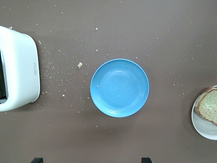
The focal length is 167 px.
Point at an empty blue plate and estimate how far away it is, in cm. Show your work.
Location: (119, 87)
Edges: (90, 88), (149, 88)
Size in pixels = 149 - 90 = 59 px
Actual size: about 19.9 cm
Depth = focal length * actual size / size in pixels = 167 * 19.9 / 59 = 56.3 cm
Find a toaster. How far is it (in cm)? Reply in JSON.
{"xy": [21, 66], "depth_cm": 45.0}
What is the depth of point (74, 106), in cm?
59.8
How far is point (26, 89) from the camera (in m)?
0.481
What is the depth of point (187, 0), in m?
0.529
